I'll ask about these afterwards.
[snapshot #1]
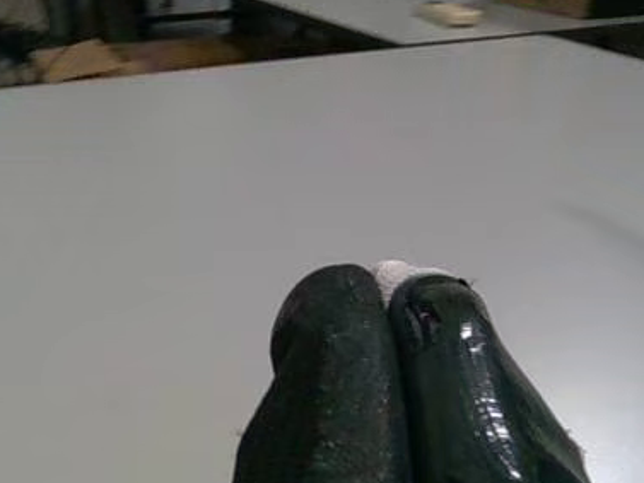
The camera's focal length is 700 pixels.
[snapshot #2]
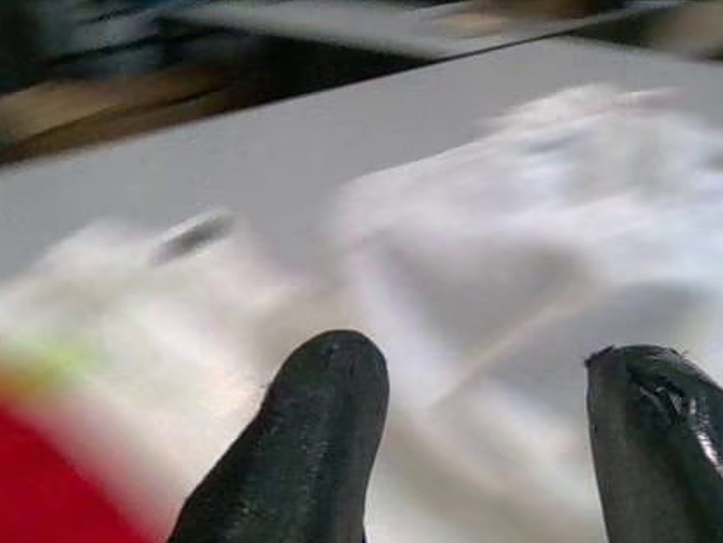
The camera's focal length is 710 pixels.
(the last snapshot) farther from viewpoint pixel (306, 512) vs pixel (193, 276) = pixel (193, 276)
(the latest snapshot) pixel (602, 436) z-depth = 91 millimeters
